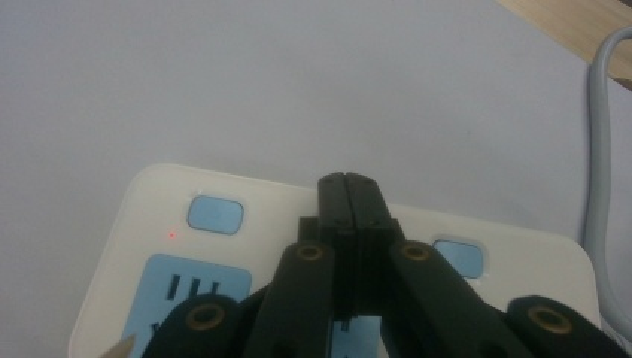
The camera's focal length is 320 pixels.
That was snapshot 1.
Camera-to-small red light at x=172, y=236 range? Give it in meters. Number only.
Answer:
0.105
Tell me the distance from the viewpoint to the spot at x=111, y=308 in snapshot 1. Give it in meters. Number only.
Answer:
0.097
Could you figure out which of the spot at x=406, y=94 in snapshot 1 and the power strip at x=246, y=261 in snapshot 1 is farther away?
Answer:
spot at x=406, y=94 in snapshot 1
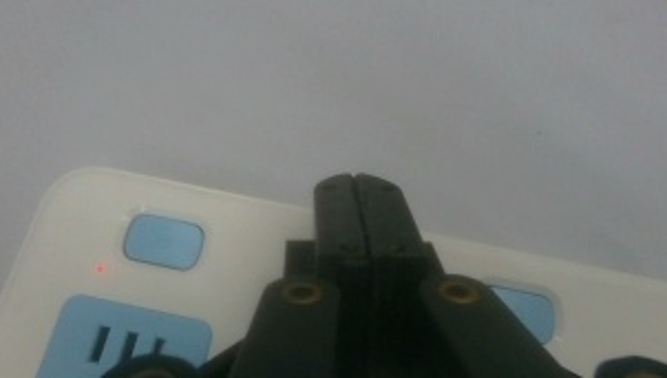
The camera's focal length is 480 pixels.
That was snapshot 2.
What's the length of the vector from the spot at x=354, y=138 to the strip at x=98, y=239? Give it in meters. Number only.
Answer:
0.084
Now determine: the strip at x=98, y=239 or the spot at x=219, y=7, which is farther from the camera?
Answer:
spot at x=219, y=7
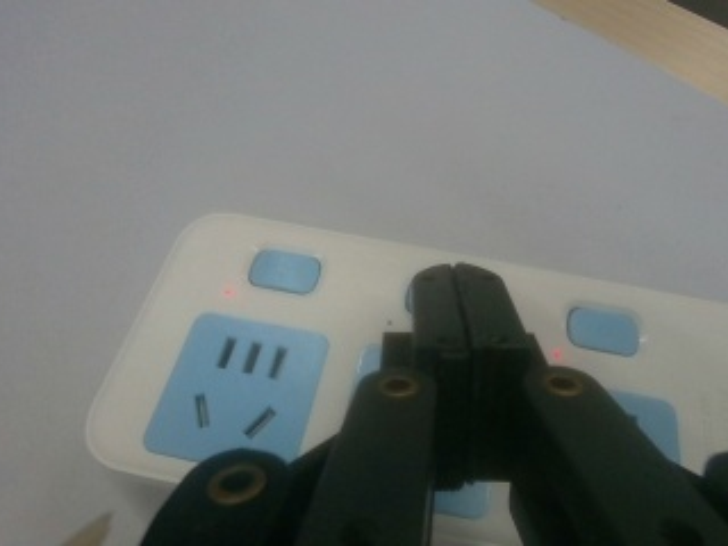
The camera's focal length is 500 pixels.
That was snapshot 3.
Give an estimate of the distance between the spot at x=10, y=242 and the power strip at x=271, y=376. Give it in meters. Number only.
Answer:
0.115
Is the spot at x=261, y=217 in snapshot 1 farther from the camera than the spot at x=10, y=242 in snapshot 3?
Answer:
No.
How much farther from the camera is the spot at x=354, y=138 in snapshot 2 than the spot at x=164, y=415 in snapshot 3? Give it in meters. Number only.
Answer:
0.044
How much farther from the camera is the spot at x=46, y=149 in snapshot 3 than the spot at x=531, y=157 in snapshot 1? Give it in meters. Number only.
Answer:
0.035
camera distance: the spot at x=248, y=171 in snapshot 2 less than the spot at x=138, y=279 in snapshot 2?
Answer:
No.
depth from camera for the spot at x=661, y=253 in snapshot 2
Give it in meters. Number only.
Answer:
0.156
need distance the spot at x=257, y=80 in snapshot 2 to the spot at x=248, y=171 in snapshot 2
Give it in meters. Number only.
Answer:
0.033
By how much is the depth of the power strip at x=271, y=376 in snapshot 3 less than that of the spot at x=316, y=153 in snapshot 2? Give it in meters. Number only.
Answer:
0.037
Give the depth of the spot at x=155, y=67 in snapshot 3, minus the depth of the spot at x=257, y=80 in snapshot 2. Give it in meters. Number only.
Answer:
0.056
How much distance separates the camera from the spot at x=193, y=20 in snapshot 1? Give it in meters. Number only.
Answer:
0.168
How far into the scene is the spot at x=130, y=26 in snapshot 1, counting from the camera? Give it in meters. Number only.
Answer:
0.164
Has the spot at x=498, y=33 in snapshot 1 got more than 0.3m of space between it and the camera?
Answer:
No.
